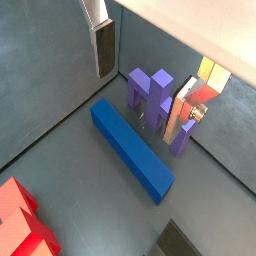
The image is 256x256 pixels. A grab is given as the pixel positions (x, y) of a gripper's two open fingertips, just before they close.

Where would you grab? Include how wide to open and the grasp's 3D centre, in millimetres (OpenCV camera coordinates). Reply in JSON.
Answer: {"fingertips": [[114, 167], [139, 132]], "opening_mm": 81, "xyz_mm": [6, 31, 325]}

